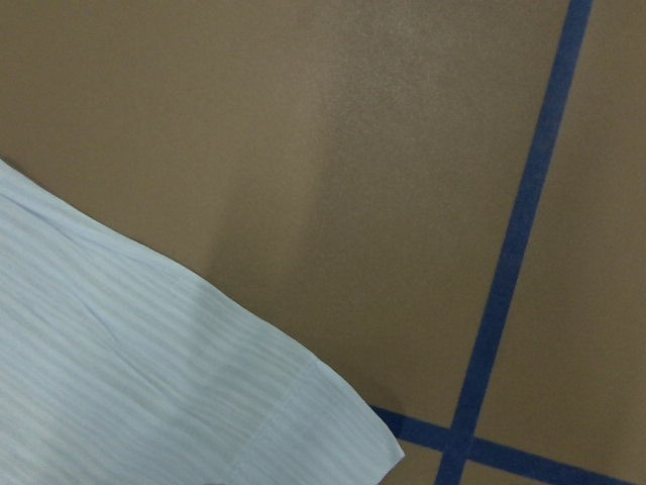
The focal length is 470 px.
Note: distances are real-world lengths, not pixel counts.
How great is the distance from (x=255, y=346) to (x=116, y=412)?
0.062 m

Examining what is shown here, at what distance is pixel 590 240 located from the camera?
197 mm

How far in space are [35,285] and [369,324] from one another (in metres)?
0.139

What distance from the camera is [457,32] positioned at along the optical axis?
0.665ft

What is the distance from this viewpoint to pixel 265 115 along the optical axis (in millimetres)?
199

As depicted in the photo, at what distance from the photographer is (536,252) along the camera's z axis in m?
0.196

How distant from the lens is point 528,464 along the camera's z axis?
19.1cm

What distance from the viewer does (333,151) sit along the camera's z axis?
19.8 cm

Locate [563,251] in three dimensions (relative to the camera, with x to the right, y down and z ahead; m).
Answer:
(0.101, 0.004, 0.197)

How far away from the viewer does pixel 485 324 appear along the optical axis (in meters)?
0.194

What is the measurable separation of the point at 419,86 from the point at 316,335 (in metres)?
0.115

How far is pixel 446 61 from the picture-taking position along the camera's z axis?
0.202 metres

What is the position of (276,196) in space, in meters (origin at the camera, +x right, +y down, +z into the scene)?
(-0.020, -0.019, 0.197)

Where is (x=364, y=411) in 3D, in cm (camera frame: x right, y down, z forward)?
(1.6, 6.8, 18.6)

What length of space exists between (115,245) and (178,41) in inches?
3.58

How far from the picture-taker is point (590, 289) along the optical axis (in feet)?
0.642

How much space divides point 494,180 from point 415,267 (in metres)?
0.050

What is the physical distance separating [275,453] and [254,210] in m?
0.099
